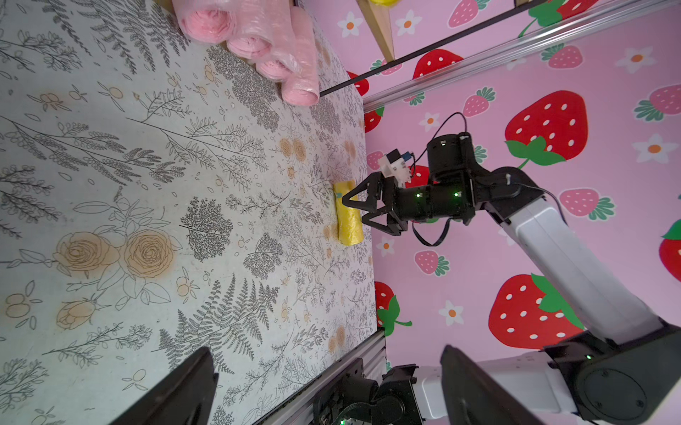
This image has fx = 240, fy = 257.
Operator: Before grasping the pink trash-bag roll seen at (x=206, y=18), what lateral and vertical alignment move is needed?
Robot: 5.1 in left; 6.0 in up
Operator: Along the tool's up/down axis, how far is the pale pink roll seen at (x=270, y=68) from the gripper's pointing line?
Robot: 4.6 in up
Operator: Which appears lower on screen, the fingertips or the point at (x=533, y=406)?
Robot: the point at (x=533, y=406)
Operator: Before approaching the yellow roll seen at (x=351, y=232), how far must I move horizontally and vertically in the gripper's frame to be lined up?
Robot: 1.6 in right; 6.6 in down
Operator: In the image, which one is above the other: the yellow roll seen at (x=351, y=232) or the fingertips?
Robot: the yellow roll seen at (x=351, y=232)
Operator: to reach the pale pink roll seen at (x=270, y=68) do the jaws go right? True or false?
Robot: false
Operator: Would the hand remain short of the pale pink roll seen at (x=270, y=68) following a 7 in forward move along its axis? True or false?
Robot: true
